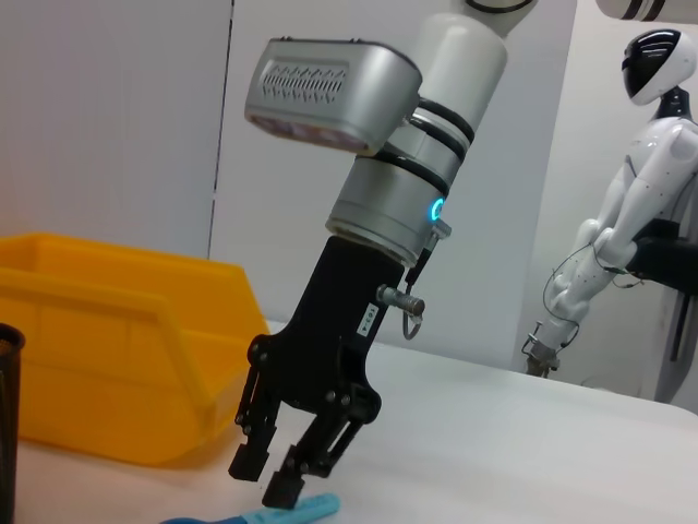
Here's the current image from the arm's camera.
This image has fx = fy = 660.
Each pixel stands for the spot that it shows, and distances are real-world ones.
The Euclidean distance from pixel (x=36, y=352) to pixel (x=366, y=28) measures 532 millimeters.
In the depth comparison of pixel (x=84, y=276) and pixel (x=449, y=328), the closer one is pixel (x=84, y=276).
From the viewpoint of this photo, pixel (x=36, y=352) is 435 millimeters away.
